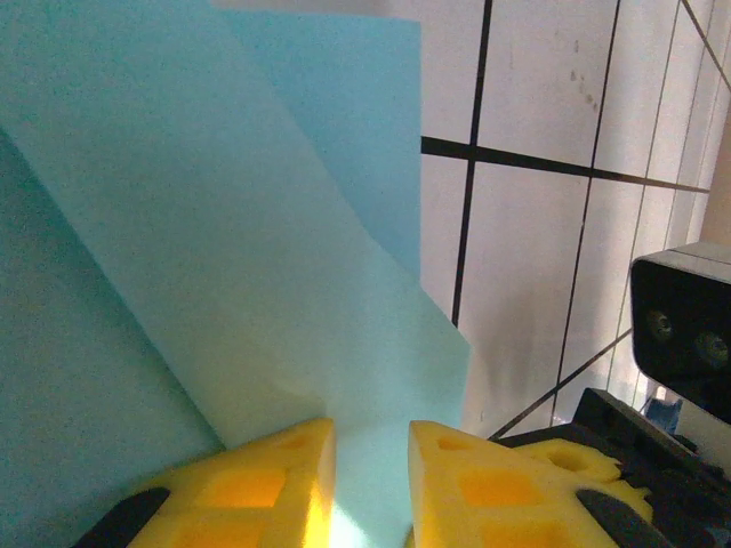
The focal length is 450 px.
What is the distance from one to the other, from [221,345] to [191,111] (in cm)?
3.6

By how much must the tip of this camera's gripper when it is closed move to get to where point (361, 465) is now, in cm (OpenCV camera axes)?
(-0.2, 1.1, 1.4)

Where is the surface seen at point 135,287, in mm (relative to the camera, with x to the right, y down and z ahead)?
(-32, 1, 63)

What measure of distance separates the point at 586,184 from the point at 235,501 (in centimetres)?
18.2

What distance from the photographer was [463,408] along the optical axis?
0.143 metres

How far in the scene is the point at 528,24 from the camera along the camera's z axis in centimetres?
13.0

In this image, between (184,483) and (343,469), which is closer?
(184,483)

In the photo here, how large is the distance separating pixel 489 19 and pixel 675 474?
138mm

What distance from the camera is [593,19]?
0.537 feet

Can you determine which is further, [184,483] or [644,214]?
[644,214]

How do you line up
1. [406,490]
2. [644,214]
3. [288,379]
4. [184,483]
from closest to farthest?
[184,483], [288,379], [406,490], [644,214]

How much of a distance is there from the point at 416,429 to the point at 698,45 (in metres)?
0.357

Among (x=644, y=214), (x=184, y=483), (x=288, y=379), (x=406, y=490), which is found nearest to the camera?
(x=184, y=483)

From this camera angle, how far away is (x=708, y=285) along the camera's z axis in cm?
12.1

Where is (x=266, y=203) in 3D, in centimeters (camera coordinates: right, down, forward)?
(-1.6, -1.2, 7.6)

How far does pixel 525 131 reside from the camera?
0.141 meters

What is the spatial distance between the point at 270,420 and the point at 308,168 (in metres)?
0.047

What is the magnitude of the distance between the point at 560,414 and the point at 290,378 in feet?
0.615

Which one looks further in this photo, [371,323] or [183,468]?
[371,323]

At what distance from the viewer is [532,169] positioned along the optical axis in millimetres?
150

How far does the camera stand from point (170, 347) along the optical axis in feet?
0.224

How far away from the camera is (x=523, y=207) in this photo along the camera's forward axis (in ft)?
0.493

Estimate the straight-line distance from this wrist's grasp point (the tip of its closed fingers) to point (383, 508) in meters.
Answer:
0.035

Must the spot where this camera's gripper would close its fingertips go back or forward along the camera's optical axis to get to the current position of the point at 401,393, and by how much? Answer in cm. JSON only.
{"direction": "forward", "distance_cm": 1.9}

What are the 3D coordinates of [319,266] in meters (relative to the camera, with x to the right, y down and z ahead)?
(-0.008, -0.002, 0.087)

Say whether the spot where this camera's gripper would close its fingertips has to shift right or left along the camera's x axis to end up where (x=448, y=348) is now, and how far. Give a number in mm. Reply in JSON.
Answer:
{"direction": "right", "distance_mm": 22}

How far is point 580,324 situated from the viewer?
0.222 m
